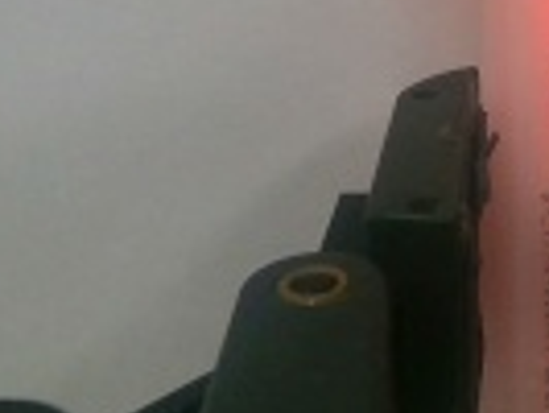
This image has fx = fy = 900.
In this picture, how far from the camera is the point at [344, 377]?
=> Depth: 2.5 inches.
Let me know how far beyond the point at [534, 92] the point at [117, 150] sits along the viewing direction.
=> By about 1.8 inches.
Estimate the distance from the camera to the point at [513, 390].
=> 3.0 inches.
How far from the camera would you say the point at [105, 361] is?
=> Its depth is about 4.6 inches.
